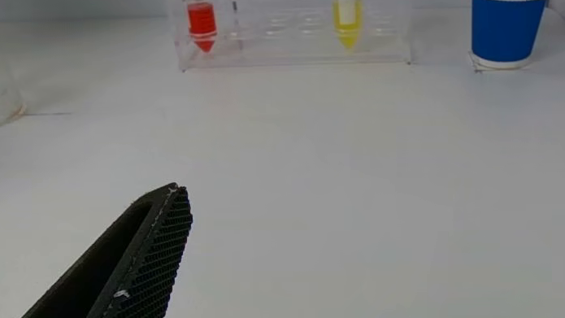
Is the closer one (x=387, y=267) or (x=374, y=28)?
(x=387, y=267)

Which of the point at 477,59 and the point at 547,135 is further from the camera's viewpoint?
the point at 477,59

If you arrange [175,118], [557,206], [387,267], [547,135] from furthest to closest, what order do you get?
[175,118] → [547,135] → [557,206] → [387,267]

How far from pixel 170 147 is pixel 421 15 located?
377 millimetres

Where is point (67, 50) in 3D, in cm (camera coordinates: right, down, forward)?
(-24.1, -12.1, 65.0)

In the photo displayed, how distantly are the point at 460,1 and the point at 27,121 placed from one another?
1.669 feet

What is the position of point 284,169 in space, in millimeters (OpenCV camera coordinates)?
(2, 8, 397)

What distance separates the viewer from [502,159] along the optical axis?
37.9cm

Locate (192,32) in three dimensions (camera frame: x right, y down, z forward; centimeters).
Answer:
(-8.8, -12.5, 56.2)

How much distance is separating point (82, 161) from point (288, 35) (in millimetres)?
239

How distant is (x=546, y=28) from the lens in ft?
1.950

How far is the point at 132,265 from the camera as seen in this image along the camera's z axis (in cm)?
9.8

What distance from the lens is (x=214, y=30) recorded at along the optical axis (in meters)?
0.559

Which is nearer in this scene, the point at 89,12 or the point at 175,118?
the point at 175,118

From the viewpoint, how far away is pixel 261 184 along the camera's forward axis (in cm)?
38.3

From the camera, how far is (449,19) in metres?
0.639

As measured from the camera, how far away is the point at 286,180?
38.4 cm

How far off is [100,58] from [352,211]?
0.388 m

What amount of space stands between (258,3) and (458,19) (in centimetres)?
25.1

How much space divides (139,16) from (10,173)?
363 millimetres

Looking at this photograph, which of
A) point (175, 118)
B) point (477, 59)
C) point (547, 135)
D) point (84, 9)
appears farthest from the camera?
point (84, 9)

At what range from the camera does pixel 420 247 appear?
0.310 m

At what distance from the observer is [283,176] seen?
39.0 cm
